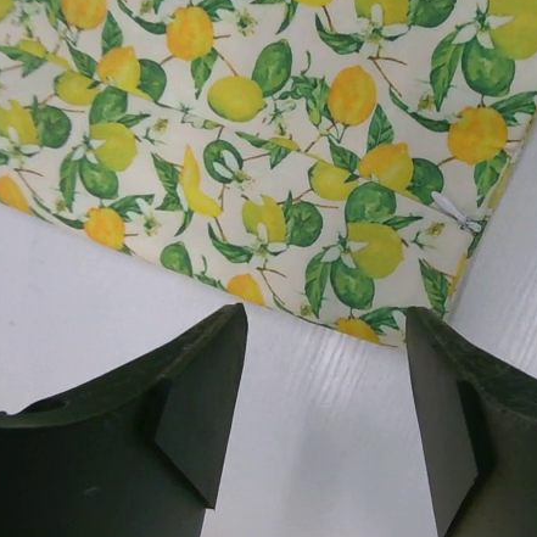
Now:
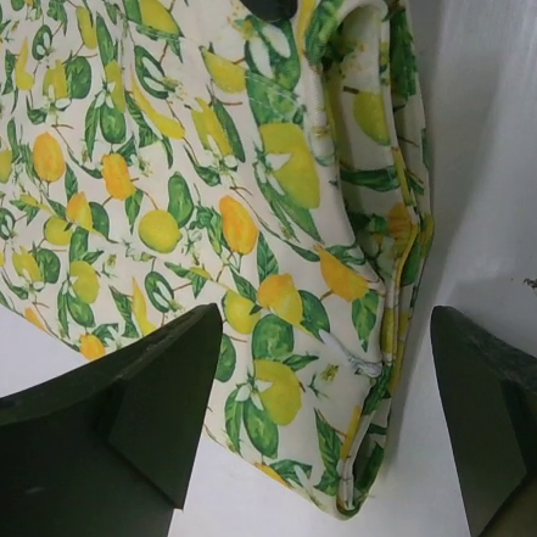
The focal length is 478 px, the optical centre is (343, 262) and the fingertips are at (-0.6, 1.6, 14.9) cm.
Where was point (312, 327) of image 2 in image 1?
[419, 191]
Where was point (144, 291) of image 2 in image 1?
[200, 161]
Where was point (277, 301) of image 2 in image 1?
[382, 169]
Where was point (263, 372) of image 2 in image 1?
[358, 233]
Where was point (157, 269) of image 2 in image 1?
[225, 138]
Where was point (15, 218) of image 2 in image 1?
[0, 67]
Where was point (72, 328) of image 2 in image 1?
[80, 199]
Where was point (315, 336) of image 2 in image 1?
[422, 199]
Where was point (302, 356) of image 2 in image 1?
[405, 217]
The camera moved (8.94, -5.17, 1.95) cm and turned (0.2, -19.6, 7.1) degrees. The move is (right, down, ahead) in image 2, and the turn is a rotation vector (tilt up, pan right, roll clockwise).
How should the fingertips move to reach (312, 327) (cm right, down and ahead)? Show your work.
In image 1: (419, 191)
Lens distortion: small
With the camera's turn undone = (419, 191) rotated by (-0.2, 19.6, -7.1) degrees = (592, 163)
Shift in x = 592 - 312 = 280 px
Pixels from centre = 592 - 343 = 249 px
Depth = (focal length * move right - pixels from centre * move ahead) / shift = (478 * 8.94 - 249 * 1.95) / 280 = (4273.32 - 485.55) / 280 = 3787.77 / 280 = 13.5 cm
Right of the camera = (x - centre x) * depth / focal length = (312 - 343) * 13.5 / 478 = -0.9 cm
Down from the camera = (y - centre y) * depth / focal length = (327 - 262) * 13.5 / 478 = 1.8 cm
Offset = (right, down, depth) - fingertips = (-0.9, 1.8, 13.5) - (-0.6, 1.6, 14.9) = (-0.3, 0.2, -1.4) cm
If I closed now, would that point be between the fingertips? yes
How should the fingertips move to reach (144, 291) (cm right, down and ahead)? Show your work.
In image 1: (200, 161)
Lens distortion: small
With the camera's turn undone = (200, 161) rotated by (-0.2, 19.6, -7.1) degrees = (357, 175)
Shift in x = 357 - 144 = 213 px
Pixels from centre = 357 - 343 = 14 px
Depth = (focal length * move right - pixels from centre * move ahead) / shift = (478 * 8.94 - 14 * 1.95) / 213 = (4273.32 - 27.3) / 213 = 4246.02 / 213 = 19.9 cm
Right of the camera = (x - centre x) * depth / focal length = (144 - 343) * 19.9 / 478 = -8.3 cm
Down from the camera = (y - centre y) * depth / focal length = (291 - 262) * 19.9 / 478 = 1.2 cm
Offset = (right, down, depth) - fingertips = (-8.3, 1.2, 19.9) - (-0.6, 1.6, 14.9) = (-7.7, -0.4, 5.0) cm
If I closed now, would that point be between the fingertips? no
